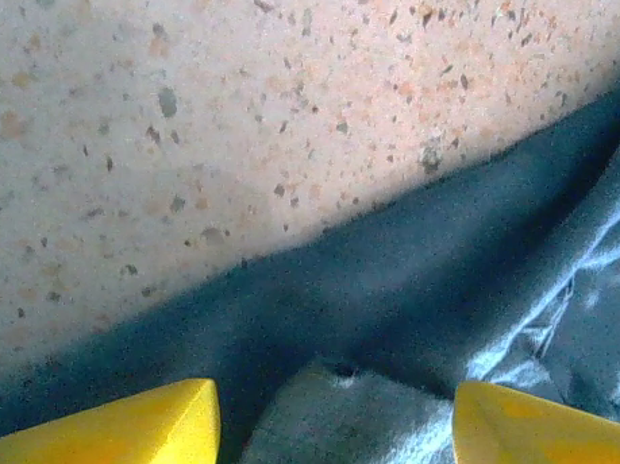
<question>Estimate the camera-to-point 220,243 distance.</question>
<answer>110 mm</answer>
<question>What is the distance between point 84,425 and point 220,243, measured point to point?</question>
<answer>45 mm</answer>
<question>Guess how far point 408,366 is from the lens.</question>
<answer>115 mm</answer>
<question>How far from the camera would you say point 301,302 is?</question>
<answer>116 mm</answer>
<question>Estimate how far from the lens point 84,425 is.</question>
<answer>75 mm</answer>
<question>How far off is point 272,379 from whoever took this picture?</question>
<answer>112 mm</answer>
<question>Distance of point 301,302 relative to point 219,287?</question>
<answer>18 mm</answer>
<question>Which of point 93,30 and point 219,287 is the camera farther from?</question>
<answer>Point 219,287</answer>
